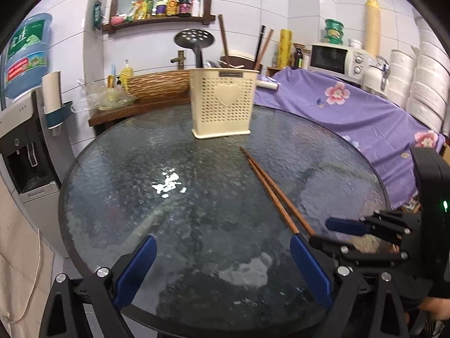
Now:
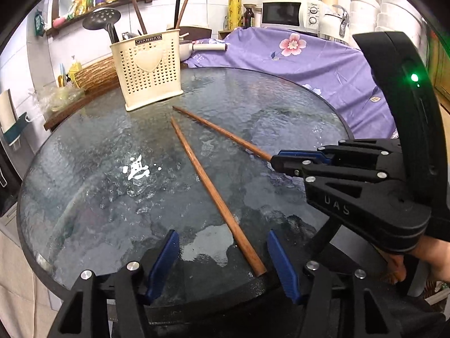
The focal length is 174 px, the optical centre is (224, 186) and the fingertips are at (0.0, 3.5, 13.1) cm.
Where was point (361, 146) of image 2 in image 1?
[391, 220]
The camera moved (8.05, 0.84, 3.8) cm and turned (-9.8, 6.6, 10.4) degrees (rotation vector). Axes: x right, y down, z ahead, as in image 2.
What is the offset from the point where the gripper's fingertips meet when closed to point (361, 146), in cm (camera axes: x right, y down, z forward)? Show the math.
Match in image 1: (391, 220)
Lens distortion: too large to triangulate
Depth ≈ 11.6 cm
Right of the camera ≈ 12.2 cm
Down from the camera ≈ -3.6 cm
Offset = (right, down, depth) − fingertips = (12.2, -3.6, 11.6) − (0.0, 3.5, 13.1) = (12.2, -7.1, -1.5) cm
Between the fingers? no
